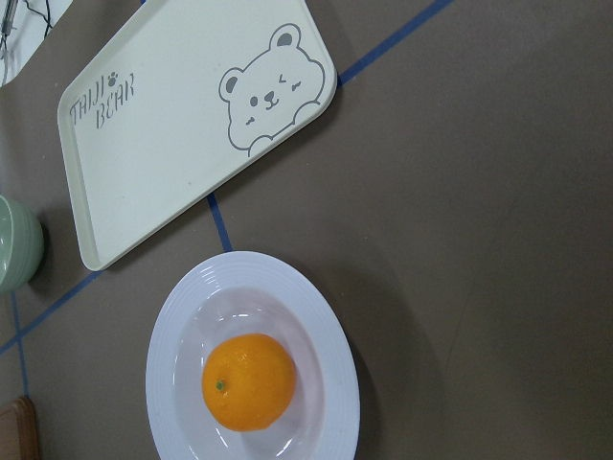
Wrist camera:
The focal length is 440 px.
Query: For this image, determine the depth of the plate seen at <321, 321>. Report lengths in cm.
Result: 32.3 cm.
Query: Depth of the tray seen at <172, 144> from the viewer, in cm?
Result: 48.1 cm.
Query: From where this photo was taken, how far away is the spot at pixel <192, 286>, in cm?
Result: 39.7 cm.
Query: Let me know the depth of the spot at pixel <503, 21>. Report lengths in cm.
Result: 30.7 cm.
Query: Depth of the spot at pixel <181, 125> from the viewer, in cm?
Result: 47.8 cm.
Query: Is the spot at pixel <347, 69> or the spot at pixel <411, 286> the nearer one?
Result: The spot at pixel <411, 286>.
Query: depth of the spot at pixel <591, 361>
Report lengths in cm.
Result: 26.0 cm.
